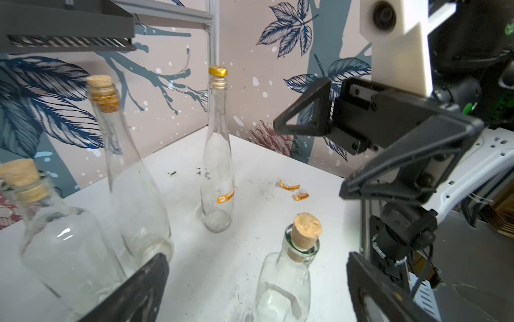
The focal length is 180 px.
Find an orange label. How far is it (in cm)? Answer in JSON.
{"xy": [222, 199], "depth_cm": 37.8}
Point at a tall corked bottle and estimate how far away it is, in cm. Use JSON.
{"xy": [138, 202], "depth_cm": 26.4}
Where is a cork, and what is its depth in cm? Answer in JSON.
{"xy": [104, 97], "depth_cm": 20.2}
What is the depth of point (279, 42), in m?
0.624
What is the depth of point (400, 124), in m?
0.149
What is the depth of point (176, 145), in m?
0.725
